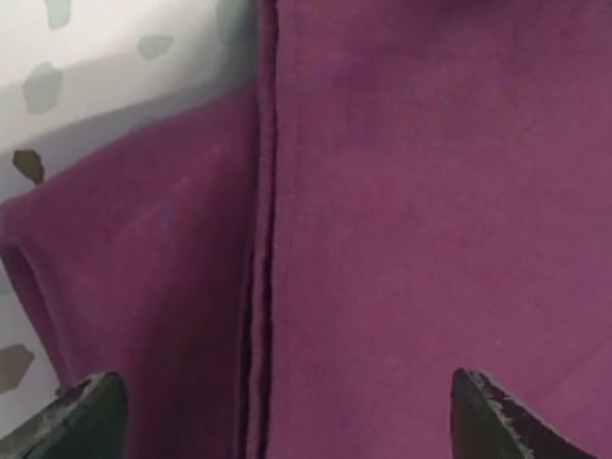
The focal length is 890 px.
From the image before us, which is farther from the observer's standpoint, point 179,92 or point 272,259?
point 179,92

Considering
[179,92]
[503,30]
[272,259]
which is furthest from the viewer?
[503,30]

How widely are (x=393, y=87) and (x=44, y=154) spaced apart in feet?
0.294

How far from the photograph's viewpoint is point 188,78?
0.758ft

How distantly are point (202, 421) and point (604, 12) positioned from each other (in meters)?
0.184

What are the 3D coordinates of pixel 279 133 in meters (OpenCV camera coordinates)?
(-0.006, -0.022, 0.207)

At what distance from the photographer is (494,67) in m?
0.257

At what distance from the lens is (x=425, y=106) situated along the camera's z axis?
0.790 ft

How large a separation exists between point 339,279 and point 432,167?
1.71 inches

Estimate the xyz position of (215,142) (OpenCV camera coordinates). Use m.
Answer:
(-0.020, -0.019, 0.201)

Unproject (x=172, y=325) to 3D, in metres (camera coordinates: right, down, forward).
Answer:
(-0.029, 0.021, 0.196)

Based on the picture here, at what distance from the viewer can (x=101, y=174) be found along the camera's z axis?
18.8cm

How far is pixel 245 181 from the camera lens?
205mm

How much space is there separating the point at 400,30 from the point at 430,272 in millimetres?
67

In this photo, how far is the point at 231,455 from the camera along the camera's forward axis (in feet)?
0.656

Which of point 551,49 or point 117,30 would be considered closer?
point 117,30

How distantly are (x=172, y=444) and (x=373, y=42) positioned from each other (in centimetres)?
11.4

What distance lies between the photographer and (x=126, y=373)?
0.189m

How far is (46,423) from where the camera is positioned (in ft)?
0.387

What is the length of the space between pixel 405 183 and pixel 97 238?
0.293ft

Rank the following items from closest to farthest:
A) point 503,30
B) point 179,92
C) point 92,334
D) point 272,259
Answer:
point 92,334
point 272,259
point 179,92
point 503,30

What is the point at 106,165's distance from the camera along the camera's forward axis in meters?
0.190

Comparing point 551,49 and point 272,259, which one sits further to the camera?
point 551,49
